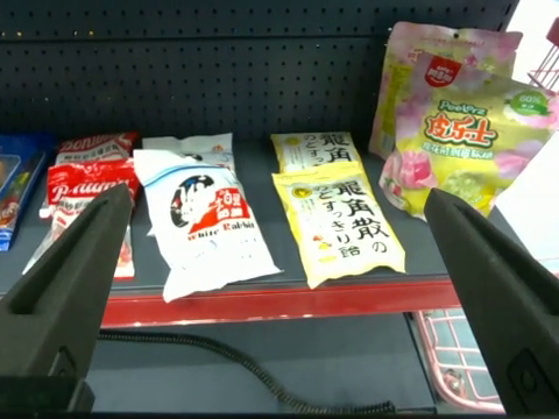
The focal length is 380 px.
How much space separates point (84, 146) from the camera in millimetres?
494

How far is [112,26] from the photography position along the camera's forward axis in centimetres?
42.9

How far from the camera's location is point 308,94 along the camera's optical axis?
0.516 m

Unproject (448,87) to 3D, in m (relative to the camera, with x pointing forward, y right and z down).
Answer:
(0.408, 0.173, -0.124)

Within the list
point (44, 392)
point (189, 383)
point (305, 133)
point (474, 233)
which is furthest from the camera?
point (189, 383)

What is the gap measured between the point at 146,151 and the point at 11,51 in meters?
0.208

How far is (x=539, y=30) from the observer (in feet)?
1.544

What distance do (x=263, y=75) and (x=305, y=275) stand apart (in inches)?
10.22

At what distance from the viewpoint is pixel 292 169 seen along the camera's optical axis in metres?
0.488

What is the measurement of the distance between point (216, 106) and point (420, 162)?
0.266 meters

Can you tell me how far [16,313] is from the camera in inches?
3.01

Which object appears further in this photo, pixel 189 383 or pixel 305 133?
pixel 189 383

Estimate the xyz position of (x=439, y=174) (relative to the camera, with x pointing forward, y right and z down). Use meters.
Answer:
(0.427, 0.171, -0.038)

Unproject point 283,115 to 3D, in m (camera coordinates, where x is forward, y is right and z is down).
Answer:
(0.533, 0.005, -0.128)

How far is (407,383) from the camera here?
63.8 cm

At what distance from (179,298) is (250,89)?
0.928 feet

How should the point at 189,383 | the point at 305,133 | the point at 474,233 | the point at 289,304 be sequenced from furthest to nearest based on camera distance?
the point at 189,383
the point at 305,133
the point at 289,304
the point at 474,233

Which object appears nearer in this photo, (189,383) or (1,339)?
(1,339)

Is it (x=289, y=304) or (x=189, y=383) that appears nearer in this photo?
(x=289, y=304)

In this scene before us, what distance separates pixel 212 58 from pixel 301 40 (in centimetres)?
10.9

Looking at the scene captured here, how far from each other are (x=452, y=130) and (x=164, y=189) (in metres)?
0.301

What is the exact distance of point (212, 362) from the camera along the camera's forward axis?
2.068 ft

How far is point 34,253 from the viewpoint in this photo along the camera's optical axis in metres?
0.368
